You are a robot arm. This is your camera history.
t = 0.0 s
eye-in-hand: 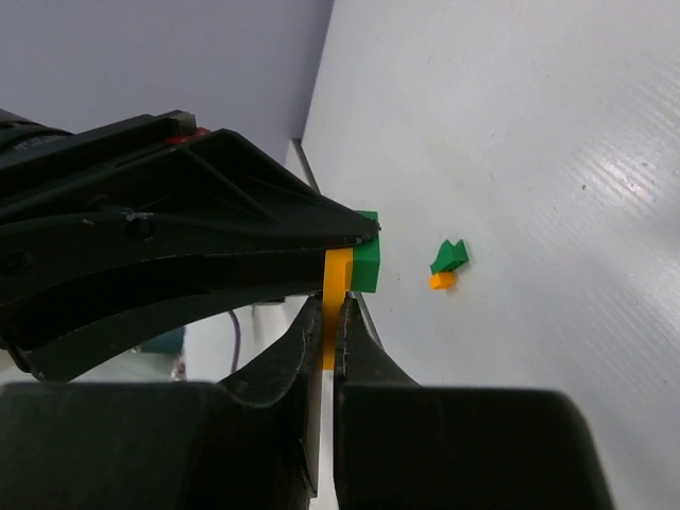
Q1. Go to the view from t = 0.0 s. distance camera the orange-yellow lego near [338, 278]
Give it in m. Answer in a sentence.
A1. The orange-yellow lego near [338, 278] sits 0.142 meters from the camera.

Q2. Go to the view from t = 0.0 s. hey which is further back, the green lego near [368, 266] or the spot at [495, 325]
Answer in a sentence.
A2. Out of the green lego near [368, 266] and the spot at [495, 325], the one further from the camera is the spot at [495, 325].

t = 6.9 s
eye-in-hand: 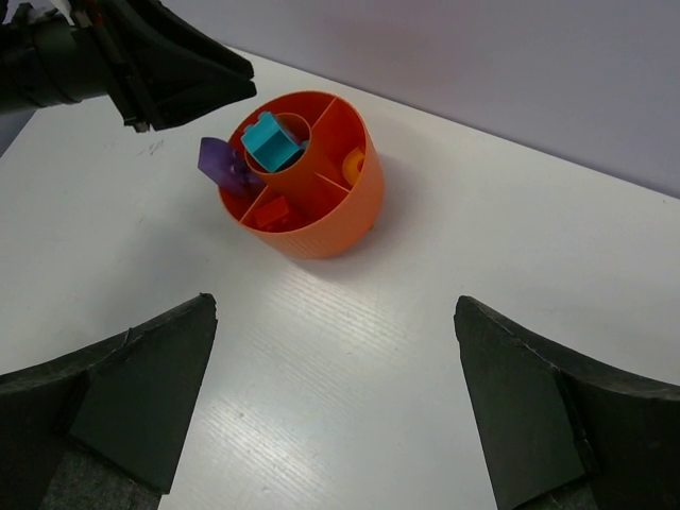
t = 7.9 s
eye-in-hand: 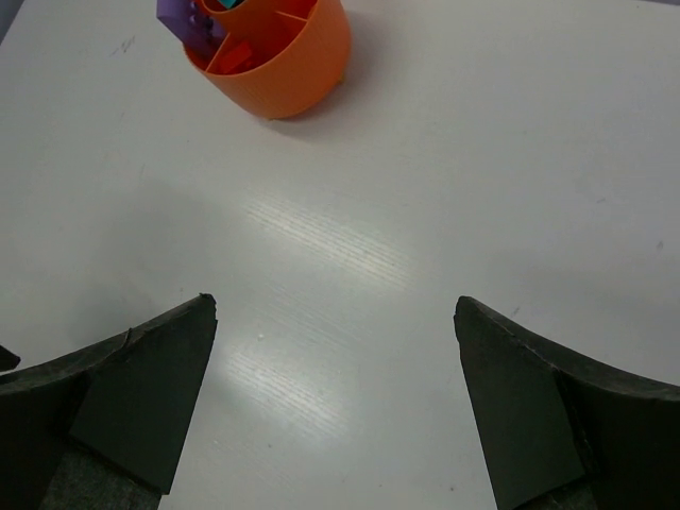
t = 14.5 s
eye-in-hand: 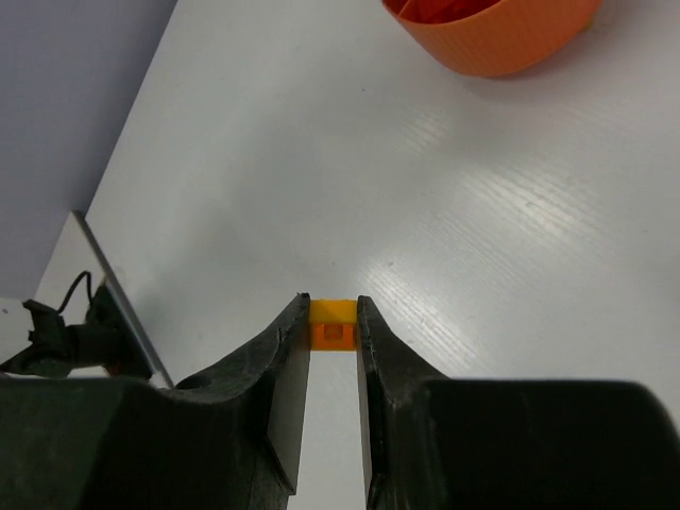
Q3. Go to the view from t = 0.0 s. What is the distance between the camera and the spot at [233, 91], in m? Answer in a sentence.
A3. The spot at [233, 91] appears at a camera distance of 0.690 meters.

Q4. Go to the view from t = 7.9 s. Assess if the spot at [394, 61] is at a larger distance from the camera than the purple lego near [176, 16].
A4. Yes

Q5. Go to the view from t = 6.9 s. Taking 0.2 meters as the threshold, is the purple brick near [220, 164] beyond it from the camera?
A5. Yes

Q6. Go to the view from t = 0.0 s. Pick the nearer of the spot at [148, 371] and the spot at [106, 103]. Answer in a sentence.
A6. For the spot at [148, 371] versus the spot at [106, 103], closer to the camera is the spot at [106, 103].

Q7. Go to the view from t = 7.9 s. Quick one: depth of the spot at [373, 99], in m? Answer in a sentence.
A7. Looking through the camera, the spot at [373, 99] is about 0.421 meters away.

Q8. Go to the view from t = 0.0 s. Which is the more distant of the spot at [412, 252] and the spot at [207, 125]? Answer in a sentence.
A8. Given the spot at [412, 252] and the spot at [207, 125], the farther one from the lens is the spot at [207, 125].

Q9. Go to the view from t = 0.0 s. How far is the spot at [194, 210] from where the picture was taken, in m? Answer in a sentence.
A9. From where the picture was taken, the spot at [194, 210] is about 0.156 meters away.

